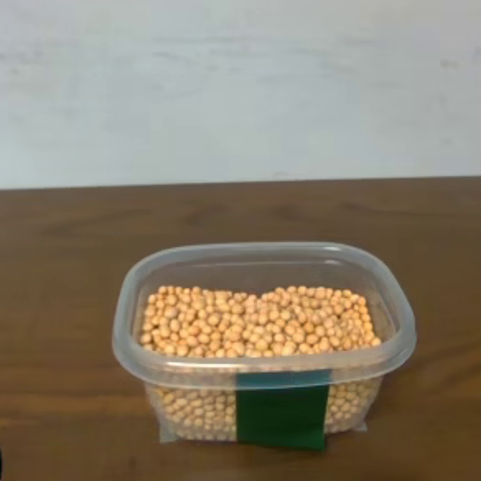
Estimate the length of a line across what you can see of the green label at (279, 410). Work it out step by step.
Physical size ≈ 4.5 cm
Edge pixels: (238, 410), (325, 410)
Size in the image = 325 − 238 = 87 px
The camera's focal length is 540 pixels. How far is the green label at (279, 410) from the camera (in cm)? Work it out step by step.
Depth = focal length × physical size ÷ size in the image = 540 × 4.5 ÷ 87 = 27.9 cm
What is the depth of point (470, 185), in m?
0.609
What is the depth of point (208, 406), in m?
0.274
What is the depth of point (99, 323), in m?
0.396
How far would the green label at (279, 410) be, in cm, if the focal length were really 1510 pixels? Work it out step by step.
Depth = focal length × physical size ÷ size in the image = 1510 × 4.5 ÷ 87 = 78.1 cm
